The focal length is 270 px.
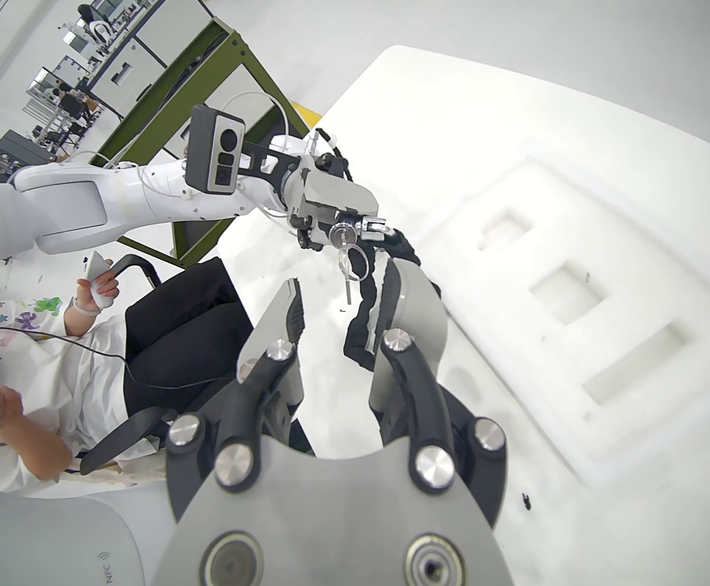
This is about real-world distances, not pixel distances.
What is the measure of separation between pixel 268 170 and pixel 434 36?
1899mm

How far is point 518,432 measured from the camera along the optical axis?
0.26 m

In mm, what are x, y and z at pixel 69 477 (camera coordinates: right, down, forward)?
(-623, 445, 566)

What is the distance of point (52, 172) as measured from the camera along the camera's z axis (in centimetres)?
31.2

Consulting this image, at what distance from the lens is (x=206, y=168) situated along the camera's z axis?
0.23m

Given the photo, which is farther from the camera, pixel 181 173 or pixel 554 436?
pixel 181 173

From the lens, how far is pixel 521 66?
1.10 meters

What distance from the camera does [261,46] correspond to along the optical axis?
286.1 centimetres

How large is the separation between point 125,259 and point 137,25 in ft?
4.34

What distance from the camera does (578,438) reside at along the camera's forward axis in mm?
210

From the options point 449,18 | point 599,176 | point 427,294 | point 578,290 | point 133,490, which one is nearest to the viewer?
point 427,294

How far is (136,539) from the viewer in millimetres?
256

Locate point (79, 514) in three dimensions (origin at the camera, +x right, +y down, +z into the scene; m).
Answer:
(-0.264, 0.234, 0.245)

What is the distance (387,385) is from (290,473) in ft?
0.12

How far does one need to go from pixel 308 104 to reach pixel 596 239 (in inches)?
85.85

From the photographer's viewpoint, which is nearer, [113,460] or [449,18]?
[113,460]

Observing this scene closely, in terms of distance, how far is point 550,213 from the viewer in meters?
0.28

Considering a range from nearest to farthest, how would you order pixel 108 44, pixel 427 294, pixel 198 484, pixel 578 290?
pixel 198 484
pixel 427 294
pixel 578 290
pixel 108 44

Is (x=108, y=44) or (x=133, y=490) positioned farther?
(x=108, y=44)

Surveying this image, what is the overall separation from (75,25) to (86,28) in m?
0.21

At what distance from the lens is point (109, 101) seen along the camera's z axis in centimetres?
134.7

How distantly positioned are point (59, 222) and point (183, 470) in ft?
1.44

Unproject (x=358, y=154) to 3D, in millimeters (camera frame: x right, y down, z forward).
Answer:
(34, -247, 499)
